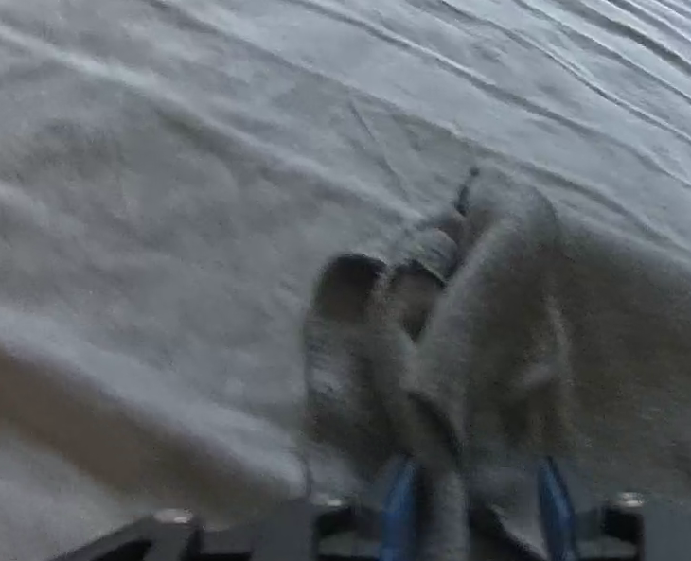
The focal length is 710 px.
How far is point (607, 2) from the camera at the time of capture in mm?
472

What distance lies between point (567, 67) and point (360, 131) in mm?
172

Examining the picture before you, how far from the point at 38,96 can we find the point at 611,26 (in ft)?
1.28

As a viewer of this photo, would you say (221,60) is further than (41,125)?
Yes

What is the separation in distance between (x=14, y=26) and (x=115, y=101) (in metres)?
0.05

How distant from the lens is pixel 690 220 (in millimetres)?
316

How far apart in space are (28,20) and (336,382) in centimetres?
16.9

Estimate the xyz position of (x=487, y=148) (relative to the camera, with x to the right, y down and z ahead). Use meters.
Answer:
(0.057, -0.054, 0.282)

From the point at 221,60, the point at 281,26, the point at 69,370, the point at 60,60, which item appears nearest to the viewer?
the point at 69,370

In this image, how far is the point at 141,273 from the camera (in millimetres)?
181

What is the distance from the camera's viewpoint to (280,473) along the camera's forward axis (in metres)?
0.16

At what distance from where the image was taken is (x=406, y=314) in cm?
18.5

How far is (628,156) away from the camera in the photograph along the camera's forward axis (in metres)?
0.33

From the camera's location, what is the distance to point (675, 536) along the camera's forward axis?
83mm

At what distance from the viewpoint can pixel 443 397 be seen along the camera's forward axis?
0.16 meters

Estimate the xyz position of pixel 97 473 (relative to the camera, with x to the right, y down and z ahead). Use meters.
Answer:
(-0.056, 0.041, 0.145)

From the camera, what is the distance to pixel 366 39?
0.30 meters

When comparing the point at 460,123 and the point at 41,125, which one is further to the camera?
the point at 460,123

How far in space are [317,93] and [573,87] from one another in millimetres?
160

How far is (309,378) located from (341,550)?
87 millimetres

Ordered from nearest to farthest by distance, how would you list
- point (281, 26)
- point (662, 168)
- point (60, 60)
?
1. point (60, 60)
2. point (281, 26)
3. point (662, 168)

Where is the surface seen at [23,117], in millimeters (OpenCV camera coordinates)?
(-100, -49, 196)

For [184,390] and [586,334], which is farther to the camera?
[586,334]
